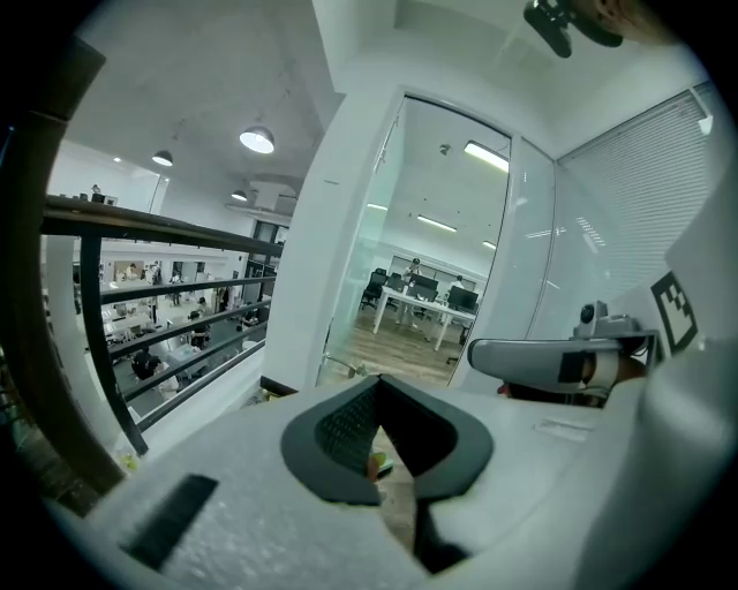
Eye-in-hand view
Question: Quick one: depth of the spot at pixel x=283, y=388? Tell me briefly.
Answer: 1.04 m.

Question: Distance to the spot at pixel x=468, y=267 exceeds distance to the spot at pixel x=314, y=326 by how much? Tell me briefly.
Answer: 4.07 m.

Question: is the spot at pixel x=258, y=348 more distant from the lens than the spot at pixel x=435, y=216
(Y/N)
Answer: N

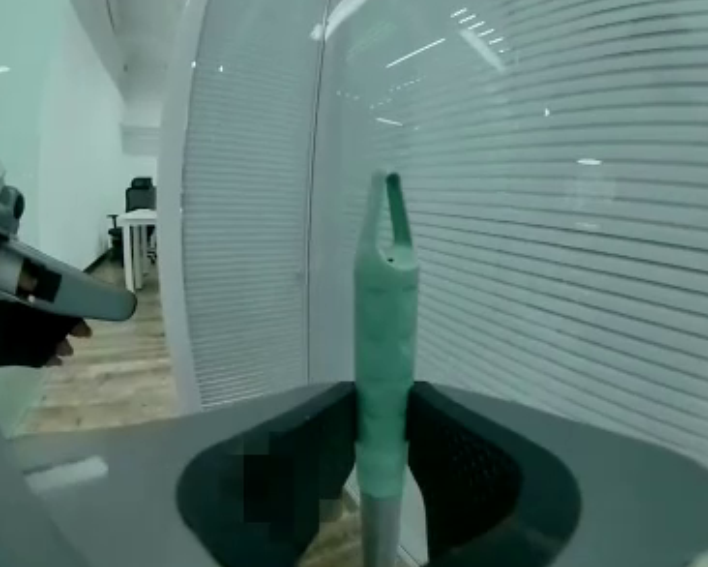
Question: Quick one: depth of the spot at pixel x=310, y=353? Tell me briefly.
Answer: 1.14 m.

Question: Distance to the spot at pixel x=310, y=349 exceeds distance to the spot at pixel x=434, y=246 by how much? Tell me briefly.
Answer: 0.59 m.

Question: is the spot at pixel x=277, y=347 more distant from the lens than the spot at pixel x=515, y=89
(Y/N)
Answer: Y

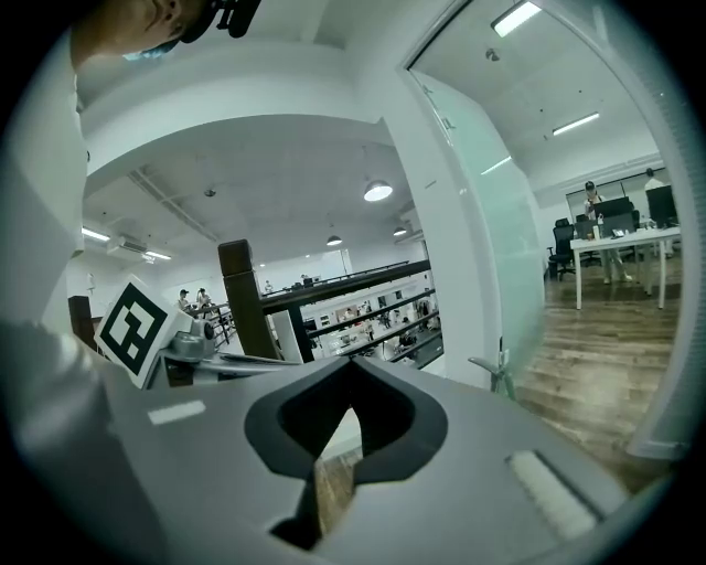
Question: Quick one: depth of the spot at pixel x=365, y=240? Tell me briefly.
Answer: 5.77 m.

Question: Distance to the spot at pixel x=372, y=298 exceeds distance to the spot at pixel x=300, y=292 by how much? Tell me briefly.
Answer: 7.02 m.

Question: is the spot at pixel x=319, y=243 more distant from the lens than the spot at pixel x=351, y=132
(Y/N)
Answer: Y

